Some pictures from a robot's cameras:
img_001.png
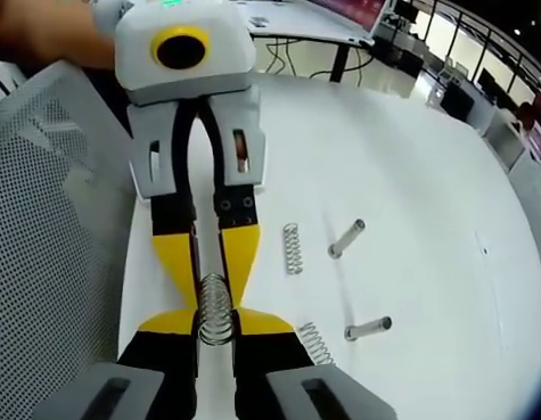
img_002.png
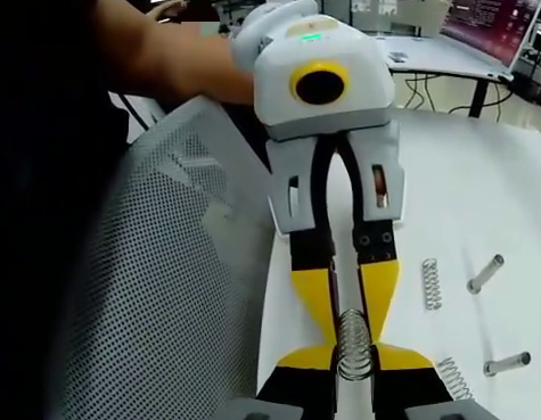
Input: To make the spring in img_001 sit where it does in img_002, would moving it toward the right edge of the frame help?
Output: yes
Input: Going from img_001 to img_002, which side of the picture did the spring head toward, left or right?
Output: right
